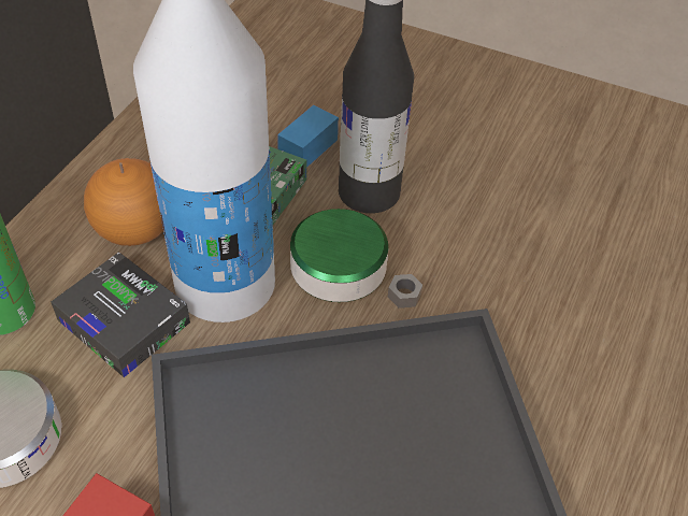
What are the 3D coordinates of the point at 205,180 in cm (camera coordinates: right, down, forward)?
(-9.6, -5.4, 58.2)

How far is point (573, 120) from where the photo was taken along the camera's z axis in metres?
0.892

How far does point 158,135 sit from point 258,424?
0.232 m

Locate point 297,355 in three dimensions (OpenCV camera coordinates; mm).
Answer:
(-38, 79, 686)

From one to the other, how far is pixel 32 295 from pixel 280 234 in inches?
8.78

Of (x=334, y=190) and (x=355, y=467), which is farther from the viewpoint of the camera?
(x=334, y=190)

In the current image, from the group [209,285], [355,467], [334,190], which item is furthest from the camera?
[334,190]

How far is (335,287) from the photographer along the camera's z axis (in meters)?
0.706

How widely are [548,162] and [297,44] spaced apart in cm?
32.0

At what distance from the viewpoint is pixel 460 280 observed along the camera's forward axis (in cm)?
74.7

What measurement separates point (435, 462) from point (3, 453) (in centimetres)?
31.1

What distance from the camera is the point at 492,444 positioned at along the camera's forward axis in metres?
0.640

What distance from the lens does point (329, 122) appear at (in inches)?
32.85

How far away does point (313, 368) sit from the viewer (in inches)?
26.71

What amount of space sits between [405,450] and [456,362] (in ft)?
0.300

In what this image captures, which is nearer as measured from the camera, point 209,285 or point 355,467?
point 355,467

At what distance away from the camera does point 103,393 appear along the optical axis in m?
0.659

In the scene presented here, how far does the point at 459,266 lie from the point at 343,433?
0.658 feet

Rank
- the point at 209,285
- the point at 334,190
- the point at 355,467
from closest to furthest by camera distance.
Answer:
the point at 355,467 → the point at 209,285 → the point at 334,190

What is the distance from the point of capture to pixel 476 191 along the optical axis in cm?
82.0

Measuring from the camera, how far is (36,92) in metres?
1.194

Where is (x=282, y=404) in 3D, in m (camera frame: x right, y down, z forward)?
(-0.048, 0.114, 0.656)
